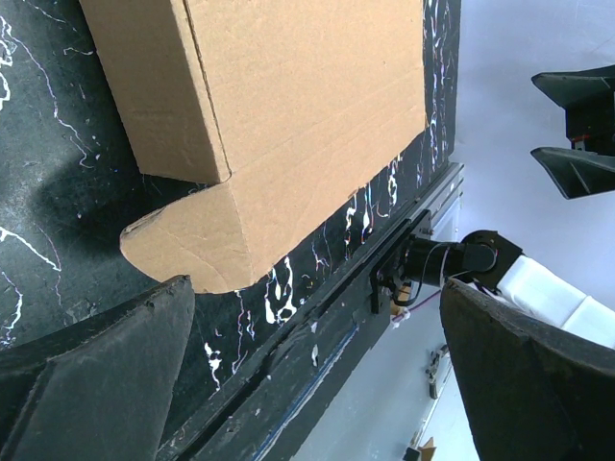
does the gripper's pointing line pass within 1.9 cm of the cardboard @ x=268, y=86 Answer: No
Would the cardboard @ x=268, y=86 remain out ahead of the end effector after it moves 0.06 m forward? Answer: Yes
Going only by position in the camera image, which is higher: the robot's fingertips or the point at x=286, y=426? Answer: The robot's fingertips
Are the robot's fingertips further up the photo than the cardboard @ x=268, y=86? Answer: No
